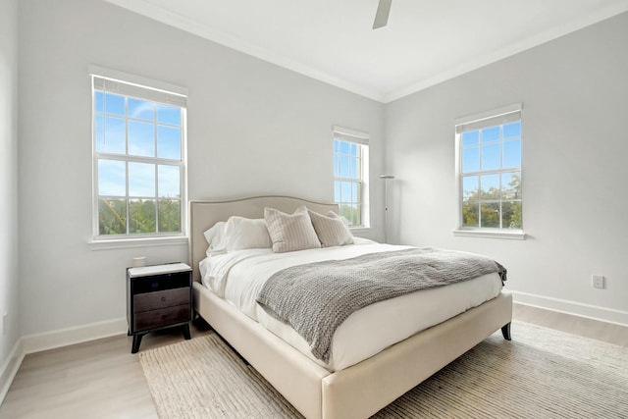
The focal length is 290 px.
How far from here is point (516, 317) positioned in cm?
291

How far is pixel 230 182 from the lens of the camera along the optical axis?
3.21 metres

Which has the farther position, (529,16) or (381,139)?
(381,139)

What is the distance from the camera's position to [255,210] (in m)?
3.28

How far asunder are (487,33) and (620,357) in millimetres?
3128

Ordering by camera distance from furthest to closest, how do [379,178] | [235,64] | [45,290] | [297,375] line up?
[379,178] > [235,64] > [45,290] > [297,375]

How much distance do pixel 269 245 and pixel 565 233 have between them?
3.05m

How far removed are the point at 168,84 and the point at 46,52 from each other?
0.86 meters

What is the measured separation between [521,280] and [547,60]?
7.92 feet

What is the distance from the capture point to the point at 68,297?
234 cm

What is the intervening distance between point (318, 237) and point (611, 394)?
229 centimetres

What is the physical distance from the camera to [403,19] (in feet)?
9.39

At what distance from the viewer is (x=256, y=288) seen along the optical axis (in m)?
1.80

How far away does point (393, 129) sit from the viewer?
15.5 ft

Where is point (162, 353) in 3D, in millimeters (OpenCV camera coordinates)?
(-1130, 1075, 2176)

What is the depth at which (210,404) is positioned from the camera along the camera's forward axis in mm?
1598

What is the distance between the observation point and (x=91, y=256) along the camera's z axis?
244 cm

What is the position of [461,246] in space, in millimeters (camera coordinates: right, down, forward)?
(1959, 495, 3873)

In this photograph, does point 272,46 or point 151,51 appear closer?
point 151,51

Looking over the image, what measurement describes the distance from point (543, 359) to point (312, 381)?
184 cm

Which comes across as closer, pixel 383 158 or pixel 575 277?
pixel 575 277

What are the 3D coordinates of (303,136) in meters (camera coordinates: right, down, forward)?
(-0.14, -0.96, 3.85)

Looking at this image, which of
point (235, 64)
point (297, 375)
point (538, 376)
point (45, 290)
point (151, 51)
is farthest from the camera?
point (235, 64)
